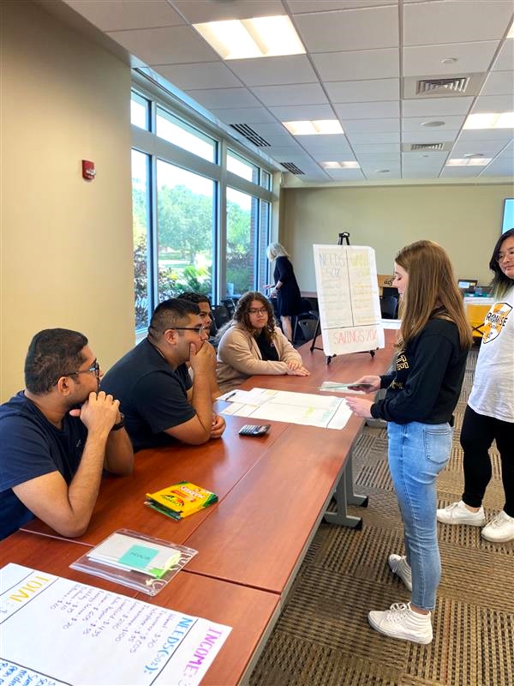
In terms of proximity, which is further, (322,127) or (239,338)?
(322,127)

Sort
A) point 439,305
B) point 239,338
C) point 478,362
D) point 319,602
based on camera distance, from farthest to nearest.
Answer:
1. point 239,338
2. point 478,362
3. point 319,602
4. point 439,305

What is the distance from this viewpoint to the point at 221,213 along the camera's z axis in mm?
6984

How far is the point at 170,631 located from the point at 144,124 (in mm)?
5076

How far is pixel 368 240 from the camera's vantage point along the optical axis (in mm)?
9430

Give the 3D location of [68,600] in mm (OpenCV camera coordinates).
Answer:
(-372, 510, 978)

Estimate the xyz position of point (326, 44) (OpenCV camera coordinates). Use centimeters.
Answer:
(46, -197, 325)

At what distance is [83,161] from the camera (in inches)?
146

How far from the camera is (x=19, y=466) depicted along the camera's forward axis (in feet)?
3.89

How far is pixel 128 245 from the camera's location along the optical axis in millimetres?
4324

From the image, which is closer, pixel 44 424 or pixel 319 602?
pixel 44 424

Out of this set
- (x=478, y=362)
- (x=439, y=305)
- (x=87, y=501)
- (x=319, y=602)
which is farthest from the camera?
(x=478, y=362)

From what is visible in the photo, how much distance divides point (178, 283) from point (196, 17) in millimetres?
3244

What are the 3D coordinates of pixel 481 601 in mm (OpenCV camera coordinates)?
(937, 1077, 2059)

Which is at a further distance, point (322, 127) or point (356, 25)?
point (322, 127)

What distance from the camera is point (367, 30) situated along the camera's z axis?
304cm

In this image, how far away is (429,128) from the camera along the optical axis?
17.4ft

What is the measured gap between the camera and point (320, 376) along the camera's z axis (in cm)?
293

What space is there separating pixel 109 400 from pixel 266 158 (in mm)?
7623

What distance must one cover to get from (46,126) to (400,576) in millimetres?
3418

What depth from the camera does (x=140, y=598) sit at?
0.99 m

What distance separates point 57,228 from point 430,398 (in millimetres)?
2933

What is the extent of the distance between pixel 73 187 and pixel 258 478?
293 cm
